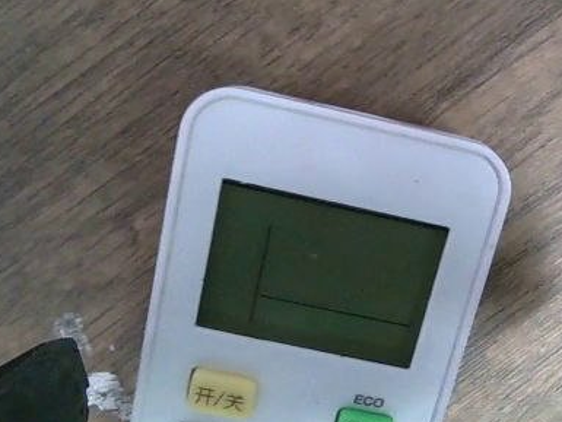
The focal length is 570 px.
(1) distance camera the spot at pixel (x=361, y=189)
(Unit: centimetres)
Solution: It's about 9 cm away.
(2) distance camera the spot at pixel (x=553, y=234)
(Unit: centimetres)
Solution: It's about 11 cm away.
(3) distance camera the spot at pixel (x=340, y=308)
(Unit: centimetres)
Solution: It's about 10 cm away.
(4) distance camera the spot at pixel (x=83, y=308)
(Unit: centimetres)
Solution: It's about 12 cm away.
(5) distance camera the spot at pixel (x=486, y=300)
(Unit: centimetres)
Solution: It's about 11 cm away.
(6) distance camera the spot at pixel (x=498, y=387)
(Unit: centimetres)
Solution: It's about 12 cm away.
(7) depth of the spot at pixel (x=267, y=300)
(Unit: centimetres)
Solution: Looks like 10 cm.
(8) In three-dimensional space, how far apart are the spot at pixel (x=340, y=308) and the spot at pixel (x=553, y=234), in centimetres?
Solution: That's roughly 5 cm.
